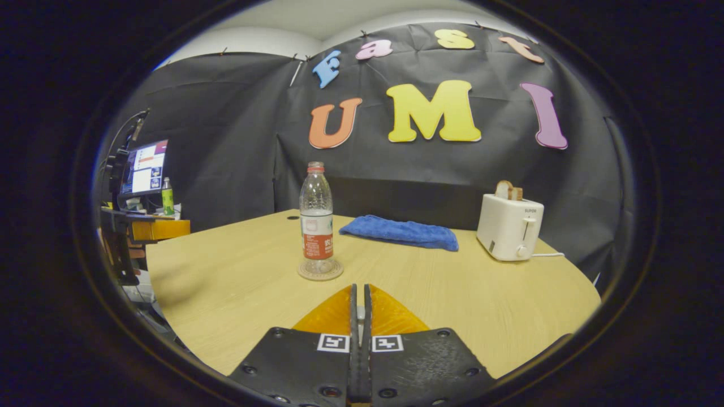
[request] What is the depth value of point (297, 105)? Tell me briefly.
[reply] About 892 millimetres.
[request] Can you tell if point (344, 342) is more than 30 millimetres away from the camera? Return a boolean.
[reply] True
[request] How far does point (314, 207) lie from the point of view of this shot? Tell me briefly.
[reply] About 290 millimetres.
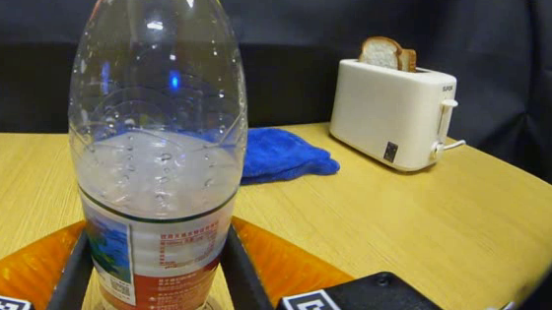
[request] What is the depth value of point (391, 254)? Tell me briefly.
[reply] About 277 millimetres.
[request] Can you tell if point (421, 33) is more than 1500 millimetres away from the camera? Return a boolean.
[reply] False
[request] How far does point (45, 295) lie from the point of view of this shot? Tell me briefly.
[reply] About 75 millimetres.
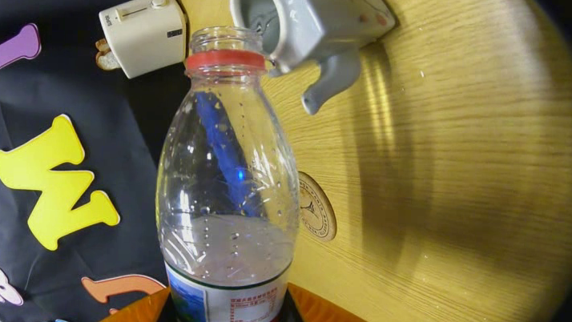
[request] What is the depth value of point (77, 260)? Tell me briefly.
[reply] About 465 millimetres.
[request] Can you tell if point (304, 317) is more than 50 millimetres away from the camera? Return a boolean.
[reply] True
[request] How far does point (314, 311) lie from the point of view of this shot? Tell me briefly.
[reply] About 104 millimetres.
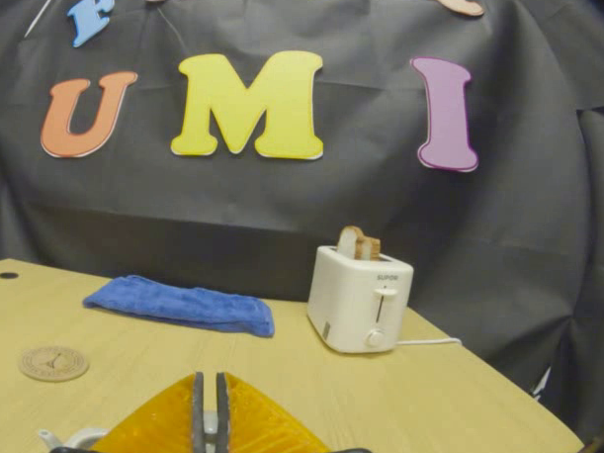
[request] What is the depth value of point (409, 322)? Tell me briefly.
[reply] About 644 millimetres.
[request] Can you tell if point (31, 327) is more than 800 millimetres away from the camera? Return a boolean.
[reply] False
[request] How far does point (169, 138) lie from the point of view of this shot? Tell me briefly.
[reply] About 694 millimetres.
